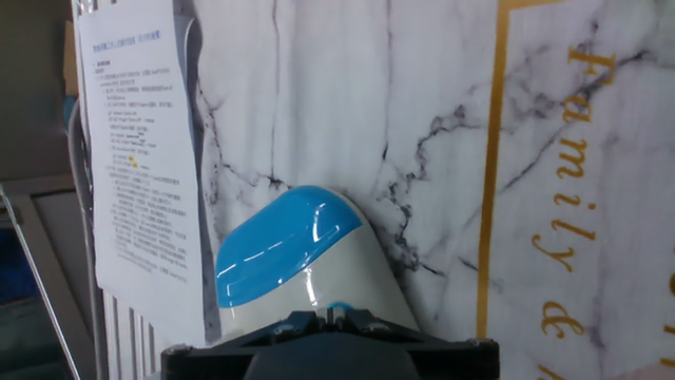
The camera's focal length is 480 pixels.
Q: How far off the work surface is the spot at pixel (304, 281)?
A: 3.6 cm
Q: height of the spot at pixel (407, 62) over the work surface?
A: 0.0 cm
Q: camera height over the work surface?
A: 21.3 cm
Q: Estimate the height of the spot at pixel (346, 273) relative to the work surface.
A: 2.7 cm
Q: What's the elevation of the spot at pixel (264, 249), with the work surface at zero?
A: 3.5 cm
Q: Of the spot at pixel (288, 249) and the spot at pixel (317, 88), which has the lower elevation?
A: the spot at pixel (317, 88)
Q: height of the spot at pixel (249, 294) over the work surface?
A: 4.3 cm
